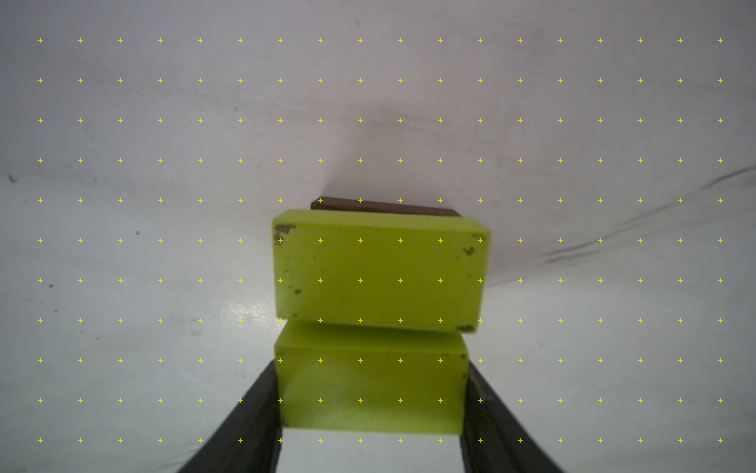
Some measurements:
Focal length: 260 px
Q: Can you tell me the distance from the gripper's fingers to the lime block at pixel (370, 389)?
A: 1.2 cm
